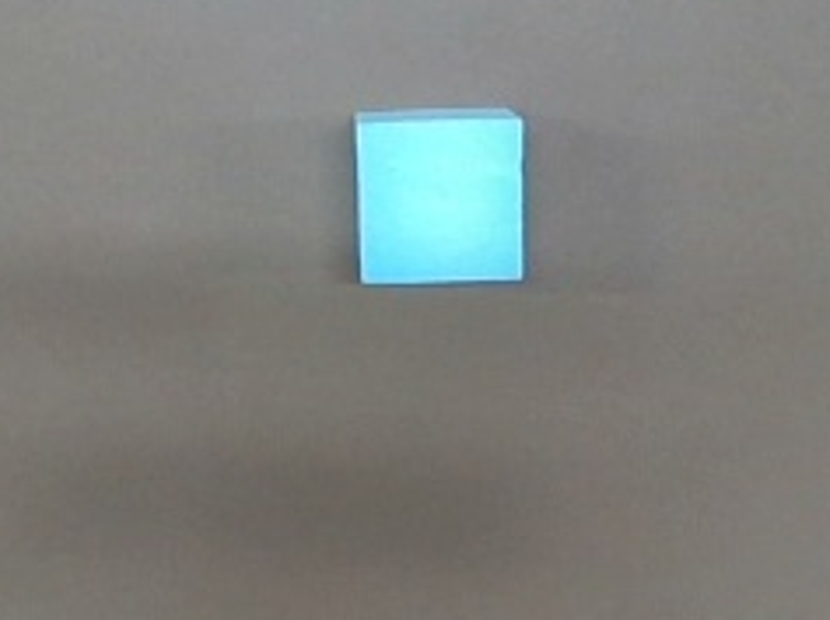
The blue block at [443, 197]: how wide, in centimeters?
6.4
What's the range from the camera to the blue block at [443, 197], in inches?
19.8
